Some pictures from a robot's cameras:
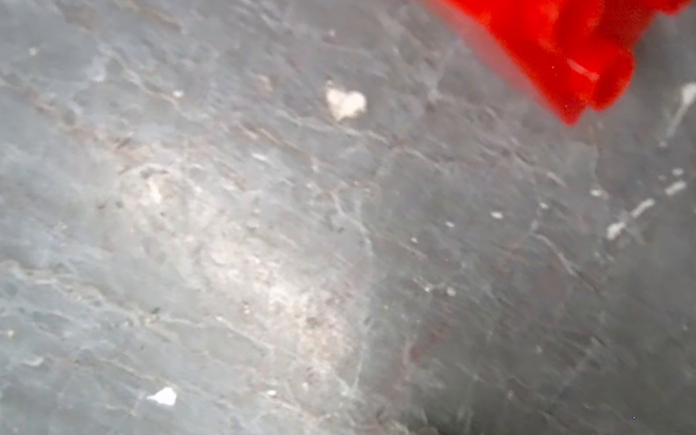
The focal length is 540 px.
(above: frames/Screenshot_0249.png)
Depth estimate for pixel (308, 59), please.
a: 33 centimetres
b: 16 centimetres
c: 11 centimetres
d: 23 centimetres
c: 11 centimetres
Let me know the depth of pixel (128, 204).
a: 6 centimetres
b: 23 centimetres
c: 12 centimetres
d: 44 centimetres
c: 12 centimetres
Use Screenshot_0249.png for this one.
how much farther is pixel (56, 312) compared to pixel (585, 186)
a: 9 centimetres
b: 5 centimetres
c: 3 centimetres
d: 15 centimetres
c: 3 centimetres
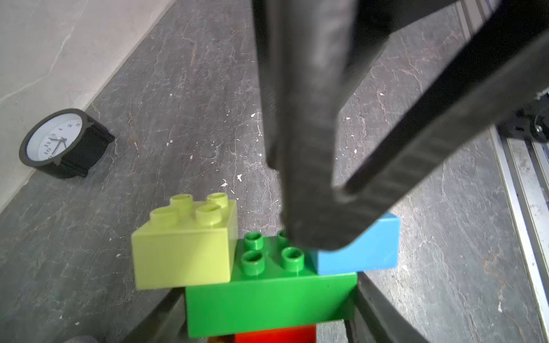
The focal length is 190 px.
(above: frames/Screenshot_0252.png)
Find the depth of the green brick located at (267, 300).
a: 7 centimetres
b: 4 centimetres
a: 7 centimetres
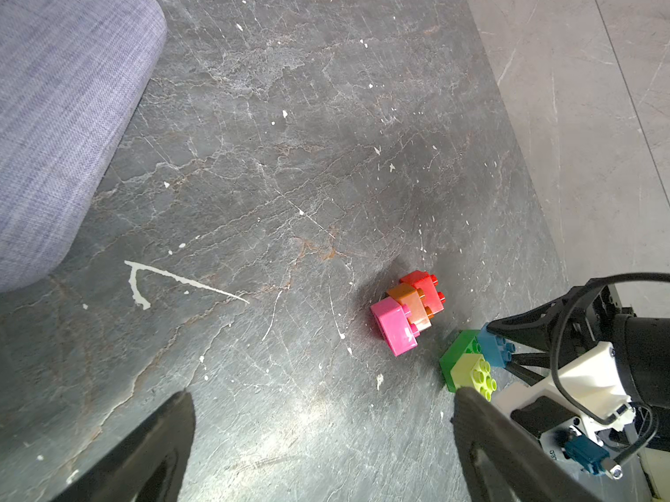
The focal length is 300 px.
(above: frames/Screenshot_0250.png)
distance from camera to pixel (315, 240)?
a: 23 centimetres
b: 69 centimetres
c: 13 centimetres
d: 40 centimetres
a: 23 centimetres
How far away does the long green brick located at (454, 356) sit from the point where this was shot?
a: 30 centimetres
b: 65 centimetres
a: 30 centimetres
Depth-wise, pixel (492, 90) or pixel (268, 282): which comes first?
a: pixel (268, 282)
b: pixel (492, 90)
a: pixel (268, 282)
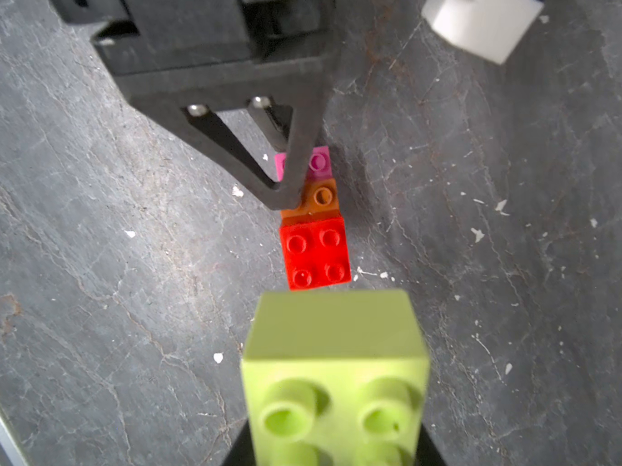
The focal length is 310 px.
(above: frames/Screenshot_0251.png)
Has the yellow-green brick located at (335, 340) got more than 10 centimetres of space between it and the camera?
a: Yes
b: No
b: No
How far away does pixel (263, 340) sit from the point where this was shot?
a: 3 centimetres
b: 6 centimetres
b: 6 centimetres
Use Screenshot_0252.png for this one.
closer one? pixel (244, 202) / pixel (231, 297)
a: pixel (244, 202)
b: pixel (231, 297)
b: pixel (231, 297)
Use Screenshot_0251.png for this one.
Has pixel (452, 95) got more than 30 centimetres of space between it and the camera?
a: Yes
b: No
b: No
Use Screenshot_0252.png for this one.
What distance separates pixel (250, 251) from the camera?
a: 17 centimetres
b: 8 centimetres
b: 8 centimetres
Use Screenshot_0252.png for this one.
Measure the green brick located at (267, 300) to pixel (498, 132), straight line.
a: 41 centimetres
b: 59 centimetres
a: 41 centimetres
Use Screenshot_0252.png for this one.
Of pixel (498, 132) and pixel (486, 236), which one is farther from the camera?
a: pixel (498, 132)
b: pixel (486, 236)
a: pixel (498, 132)
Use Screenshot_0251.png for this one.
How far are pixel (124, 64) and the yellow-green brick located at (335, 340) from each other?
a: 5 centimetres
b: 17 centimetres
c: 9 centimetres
c: 9 centimetres
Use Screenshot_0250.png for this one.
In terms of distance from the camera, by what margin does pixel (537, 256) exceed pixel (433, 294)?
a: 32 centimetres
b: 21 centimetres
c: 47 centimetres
a: 32 centimetres
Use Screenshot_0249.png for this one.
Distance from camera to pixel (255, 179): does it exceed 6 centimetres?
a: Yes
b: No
a: Yes
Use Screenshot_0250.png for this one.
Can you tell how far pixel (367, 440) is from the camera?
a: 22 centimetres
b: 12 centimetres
a: 22 centimetres
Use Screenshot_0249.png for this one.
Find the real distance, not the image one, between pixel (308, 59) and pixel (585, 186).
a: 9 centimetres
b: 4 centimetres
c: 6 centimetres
c: 6 centimetres
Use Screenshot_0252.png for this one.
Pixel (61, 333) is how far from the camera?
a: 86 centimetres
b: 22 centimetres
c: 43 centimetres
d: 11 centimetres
b: 22 centimetres
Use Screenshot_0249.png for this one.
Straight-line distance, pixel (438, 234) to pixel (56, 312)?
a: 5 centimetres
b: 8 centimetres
b: 8 centimetres
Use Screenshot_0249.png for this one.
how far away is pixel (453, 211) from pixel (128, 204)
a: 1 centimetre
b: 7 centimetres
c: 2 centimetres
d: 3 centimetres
b: 7 centimetres
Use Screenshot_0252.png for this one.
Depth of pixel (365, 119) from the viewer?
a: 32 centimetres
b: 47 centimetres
a: 32 centimetres
